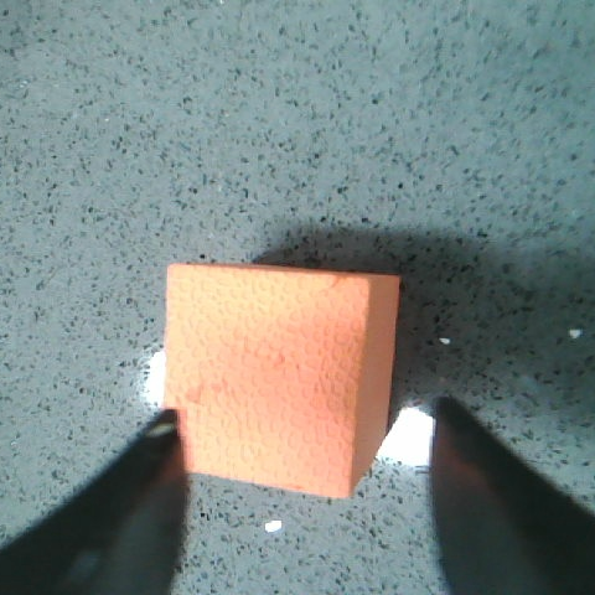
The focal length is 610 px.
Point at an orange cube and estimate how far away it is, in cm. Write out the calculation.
Location: (279, 352)
Opposite edges: (267, 483), (284, 268)
Size in pixels = √((284 - 267)² + (483 - 268)²) = 216 px
Real size ≈ 6.0 cm
Depth = focal length × real size / size in pixels = 610 × 6.0 / 216 = 16.9 cm
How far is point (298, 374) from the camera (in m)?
0.165
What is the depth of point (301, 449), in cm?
16.6
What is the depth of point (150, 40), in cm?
24.8
